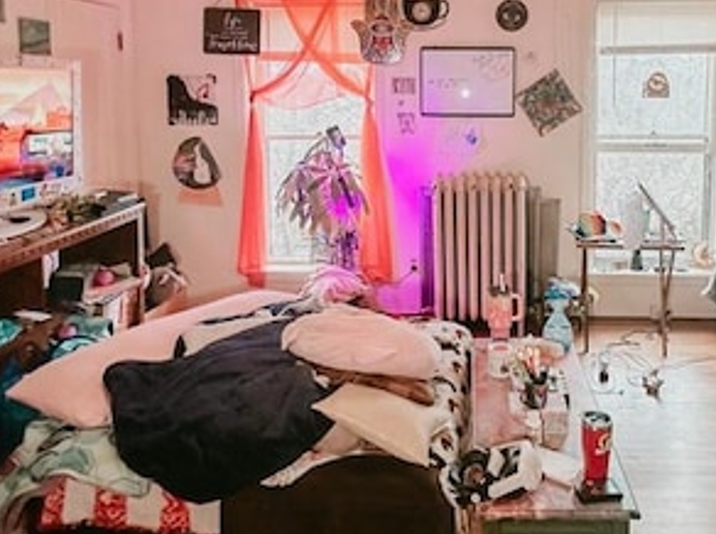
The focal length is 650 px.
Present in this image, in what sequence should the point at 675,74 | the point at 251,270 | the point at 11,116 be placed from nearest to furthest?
the point at 11,116 → the point at 675,74 → the point at 251,270

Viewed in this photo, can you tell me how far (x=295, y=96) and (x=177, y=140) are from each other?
85 centimetres

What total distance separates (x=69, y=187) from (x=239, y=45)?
1463mm

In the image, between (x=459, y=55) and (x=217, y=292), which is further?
(x=217, y=292)

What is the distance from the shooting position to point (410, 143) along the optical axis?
13.6 ft

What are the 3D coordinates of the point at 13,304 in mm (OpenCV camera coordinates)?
(-1441, 118, 3131)

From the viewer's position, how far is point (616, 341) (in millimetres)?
3846

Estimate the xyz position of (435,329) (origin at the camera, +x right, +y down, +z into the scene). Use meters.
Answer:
(0.34, 0.24, 2.74)

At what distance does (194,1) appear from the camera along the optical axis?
421 cm

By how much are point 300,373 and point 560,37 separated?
108 inches

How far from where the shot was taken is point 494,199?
3.91 metres

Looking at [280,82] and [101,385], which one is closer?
[101,385]

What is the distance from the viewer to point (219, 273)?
4.66 meters

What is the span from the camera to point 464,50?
3.90 meters

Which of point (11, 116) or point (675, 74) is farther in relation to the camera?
point (675, 74)

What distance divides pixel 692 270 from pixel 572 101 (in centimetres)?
133

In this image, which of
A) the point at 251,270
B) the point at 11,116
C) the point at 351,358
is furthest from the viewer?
the point at 251,270

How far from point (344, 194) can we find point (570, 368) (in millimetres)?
1875

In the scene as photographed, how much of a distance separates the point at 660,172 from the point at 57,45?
3.67m

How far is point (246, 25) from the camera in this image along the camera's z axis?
4.16 metres

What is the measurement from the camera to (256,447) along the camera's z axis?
2.03 metres

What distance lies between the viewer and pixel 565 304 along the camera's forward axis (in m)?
3.64

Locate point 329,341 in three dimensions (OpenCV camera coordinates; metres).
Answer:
(-0.07, 0.22, 2.23)
